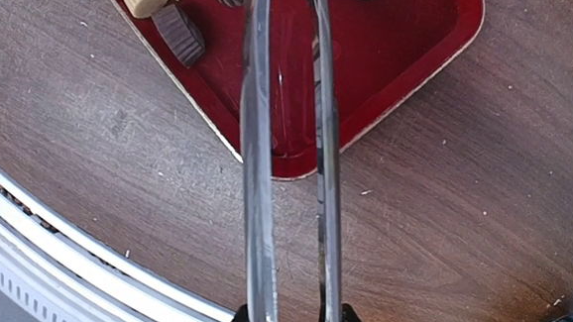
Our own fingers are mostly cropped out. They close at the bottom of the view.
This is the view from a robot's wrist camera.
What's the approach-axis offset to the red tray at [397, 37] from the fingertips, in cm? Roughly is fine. Roughly 13 centimeters.
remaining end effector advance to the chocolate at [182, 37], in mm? Roughly 106 millimeters.
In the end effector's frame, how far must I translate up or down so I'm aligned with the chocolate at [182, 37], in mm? Up 70 millimeters.
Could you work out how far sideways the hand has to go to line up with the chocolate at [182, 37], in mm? Left 57 millimeters.
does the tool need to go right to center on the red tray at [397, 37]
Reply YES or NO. YES.
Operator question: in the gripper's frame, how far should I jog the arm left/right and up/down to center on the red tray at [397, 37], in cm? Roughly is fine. Right 6 centimeters and up 7 centimeters.
